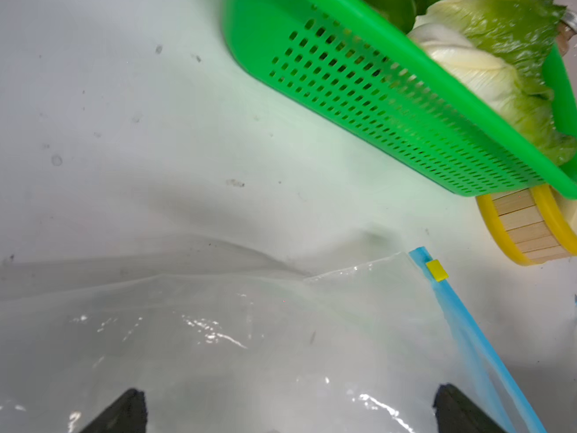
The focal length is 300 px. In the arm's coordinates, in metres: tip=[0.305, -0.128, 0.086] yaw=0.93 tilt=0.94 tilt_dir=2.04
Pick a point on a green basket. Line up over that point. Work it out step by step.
Green basket: pixel (368, 92)
Going straight down, the gripper lands at: (211, 378)
Gap right in the picture ≈ 0.077 m
Gap up in the picture ≈ 0.167 m
Picture right, in the arm's axes = (cos(yaw), sin(yaw)) = (cos(0.93), sin(0.93)) = (0.598, 0.802)
Picture up, in the arm's axes = (-sin(yaw), cos(yaw)) = (-0.802, 0.598)
Move = gap right · picture right + gap up · picture up = 0.077 · (0.598, 0.802) + 0.167 · (-0.802, 0.598) = (-0.088, 0.162) m
New position = tip + move = (0.305, -0.128) + (-0.088, 0.162) = (0.217, 0.034) m
Distance to move = √((-0.088)² + 0.162²) = 0.184 m
Lined up to begin with (within 0.02 m)? 0.184 ≥ 0.02, so no
